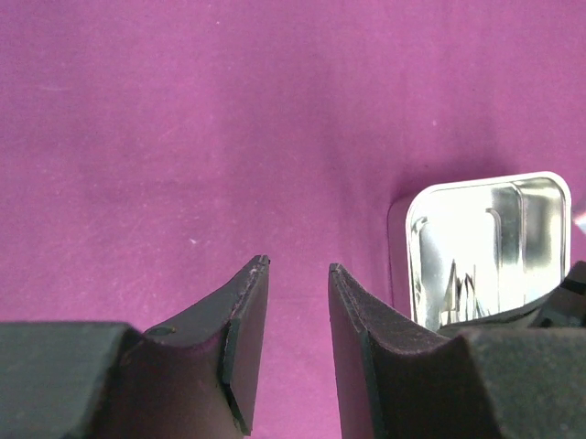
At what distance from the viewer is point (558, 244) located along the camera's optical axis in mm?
316

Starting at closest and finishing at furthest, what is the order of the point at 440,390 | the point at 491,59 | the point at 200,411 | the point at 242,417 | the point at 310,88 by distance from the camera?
the point at 440,390 → the point at 200,411 → the point at 242,417 → the point at 310,88 → the point at 491,59

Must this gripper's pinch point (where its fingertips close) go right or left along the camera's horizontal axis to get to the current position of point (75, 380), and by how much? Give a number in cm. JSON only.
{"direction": "left", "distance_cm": 1.9}

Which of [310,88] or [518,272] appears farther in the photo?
[518,272]

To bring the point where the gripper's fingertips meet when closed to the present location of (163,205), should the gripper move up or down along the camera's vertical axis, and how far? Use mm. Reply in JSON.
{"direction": "up", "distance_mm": 32}

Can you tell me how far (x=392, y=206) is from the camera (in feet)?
1.018

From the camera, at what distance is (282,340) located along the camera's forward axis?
301mm

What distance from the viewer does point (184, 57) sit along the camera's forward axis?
0.259 m

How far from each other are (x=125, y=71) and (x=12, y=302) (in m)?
0.181

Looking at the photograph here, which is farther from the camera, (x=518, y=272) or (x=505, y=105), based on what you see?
(x=518, y=272)

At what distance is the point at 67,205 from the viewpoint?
25.0cm

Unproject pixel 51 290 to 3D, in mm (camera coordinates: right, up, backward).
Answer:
(-177, -48, -253)

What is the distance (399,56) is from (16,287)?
0.342 meters

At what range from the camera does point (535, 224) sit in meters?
0.336

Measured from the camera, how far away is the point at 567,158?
35.5cm

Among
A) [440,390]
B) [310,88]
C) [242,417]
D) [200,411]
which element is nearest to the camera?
[440,390]

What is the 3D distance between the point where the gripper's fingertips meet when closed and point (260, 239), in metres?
0.141

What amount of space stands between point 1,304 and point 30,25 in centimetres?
19.0

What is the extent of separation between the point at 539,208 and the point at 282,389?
0.285 metres

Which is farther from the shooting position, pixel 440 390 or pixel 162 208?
pixel 162 208

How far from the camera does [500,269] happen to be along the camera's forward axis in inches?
13.75

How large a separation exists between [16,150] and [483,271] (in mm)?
397

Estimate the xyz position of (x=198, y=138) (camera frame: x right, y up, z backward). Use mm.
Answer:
(-75, 63, -267)

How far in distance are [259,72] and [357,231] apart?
0.495 ft

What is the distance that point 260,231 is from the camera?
11.28 inches

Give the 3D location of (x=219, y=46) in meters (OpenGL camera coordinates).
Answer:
(-0.059, 0.131, -0.264)

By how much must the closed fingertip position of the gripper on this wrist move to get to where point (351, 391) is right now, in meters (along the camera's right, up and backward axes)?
(0.013, -0.019, 0.070)
